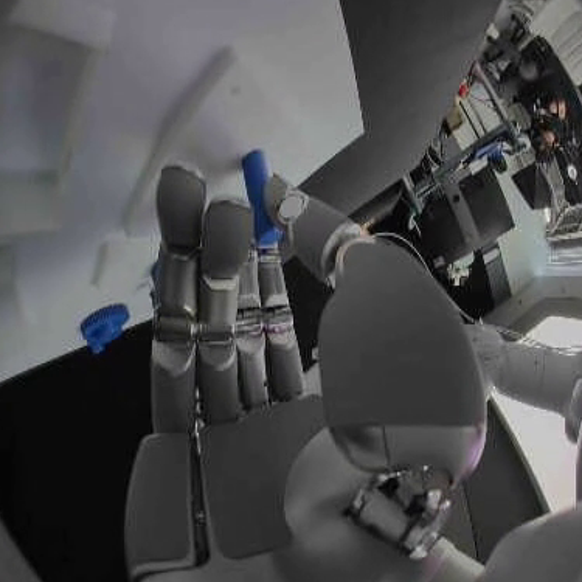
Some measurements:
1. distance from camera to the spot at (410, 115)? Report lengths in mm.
196
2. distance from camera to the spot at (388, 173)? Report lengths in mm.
394
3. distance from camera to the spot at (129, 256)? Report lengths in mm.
137
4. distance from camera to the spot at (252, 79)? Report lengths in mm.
78
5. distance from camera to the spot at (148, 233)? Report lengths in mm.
130
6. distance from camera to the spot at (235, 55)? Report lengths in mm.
63
